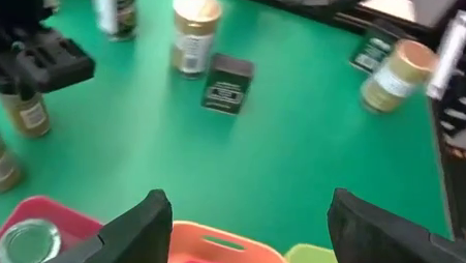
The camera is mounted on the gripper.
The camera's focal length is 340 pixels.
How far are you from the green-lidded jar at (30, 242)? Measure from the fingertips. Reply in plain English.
The green-lidded jar at (30, 242) lies roughly 21.9cm from the fingertips.
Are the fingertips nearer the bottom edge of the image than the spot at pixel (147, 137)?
Yes.
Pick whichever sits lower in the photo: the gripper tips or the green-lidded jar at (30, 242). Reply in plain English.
In the photo, the green-lidded jar at (30, 242) appears lower than the gripper tips.
